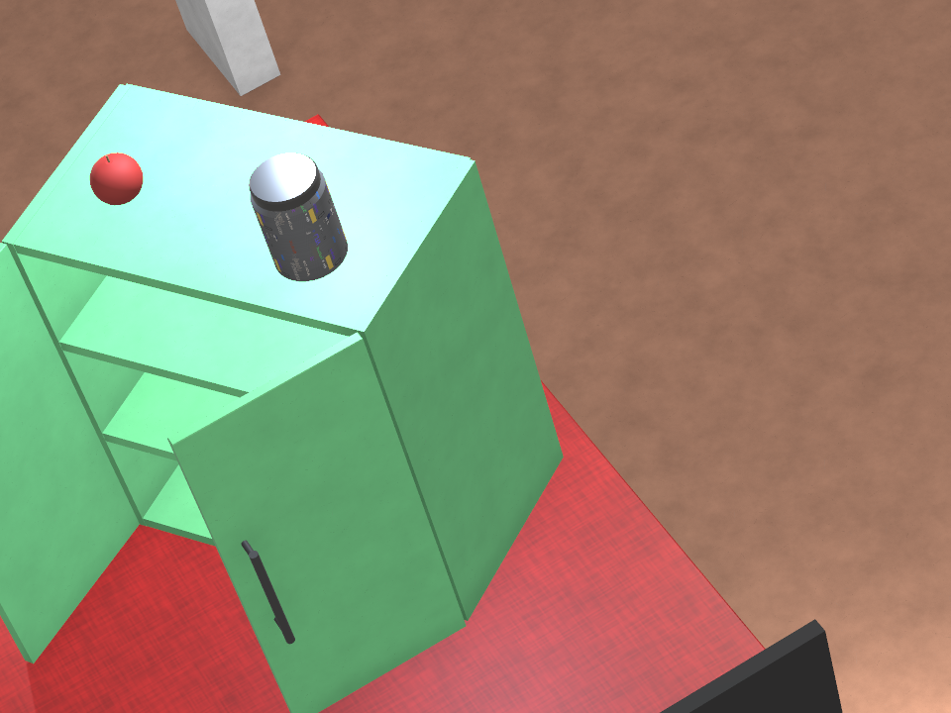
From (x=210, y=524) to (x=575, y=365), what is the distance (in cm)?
148.6

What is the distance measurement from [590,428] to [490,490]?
39.99 inches

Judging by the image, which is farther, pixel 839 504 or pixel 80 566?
pixel 839 504

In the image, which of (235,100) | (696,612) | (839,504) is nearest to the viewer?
(696,612)

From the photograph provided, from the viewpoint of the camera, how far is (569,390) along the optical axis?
15.331 ft

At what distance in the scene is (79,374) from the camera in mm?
3638

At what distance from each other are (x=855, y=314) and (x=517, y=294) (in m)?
0.554

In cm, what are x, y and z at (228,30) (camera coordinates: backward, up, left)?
(-518.6, 56.5, 42.8)

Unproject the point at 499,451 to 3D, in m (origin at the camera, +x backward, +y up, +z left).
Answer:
(-3.608, -0.114, -0.029)

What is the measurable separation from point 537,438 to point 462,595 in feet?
0.745

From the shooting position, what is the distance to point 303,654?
3.508 m

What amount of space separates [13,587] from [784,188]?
5.597 feet

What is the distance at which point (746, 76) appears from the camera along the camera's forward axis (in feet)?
16.585

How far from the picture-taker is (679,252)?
15.812 feet

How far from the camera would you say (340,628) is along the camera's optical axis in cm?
351.3

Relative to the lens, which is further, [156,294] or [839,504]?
[839,504]

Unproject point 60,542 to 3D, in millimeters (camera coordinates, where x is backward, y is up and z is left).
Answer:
(-3710, -230, 514)

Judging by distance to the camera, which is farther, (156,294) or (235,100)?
(235,100)

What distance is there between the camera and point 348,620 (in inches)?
138.23

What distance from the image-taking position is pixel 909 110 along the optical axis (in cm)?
492.0

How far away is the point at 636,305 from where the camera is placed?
4762mm

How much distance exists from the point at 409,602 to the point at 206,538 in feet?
1.198

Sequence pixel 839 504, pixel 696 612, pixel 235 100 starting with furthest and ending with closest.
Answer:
pixel 235 100 → pixel 839 504 → pixel 696 612
